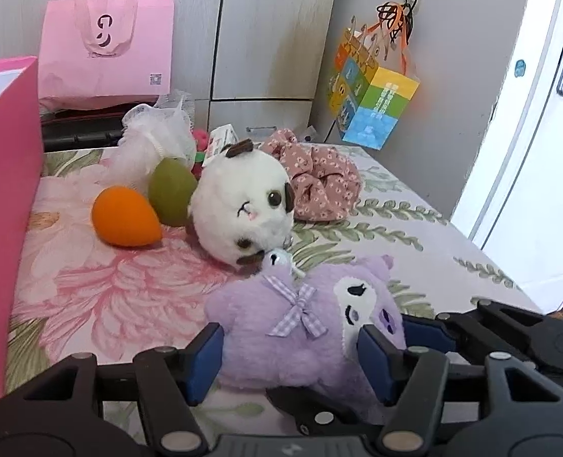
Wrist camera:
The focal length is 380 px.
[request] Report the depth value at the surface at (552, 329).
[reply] The depth is 5.7 in.
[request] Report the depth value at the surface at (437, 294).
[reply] The depth is 10.3 in.
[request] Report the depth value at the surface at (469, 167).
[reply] The depth is 26.3 in.
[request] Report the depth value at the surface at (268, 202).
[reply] The depth is 8.9 in.
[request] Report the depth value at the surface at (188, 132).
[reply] The depth is 12.0 in.
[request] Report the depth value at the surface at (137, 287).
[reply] The depth is 8.8 in.
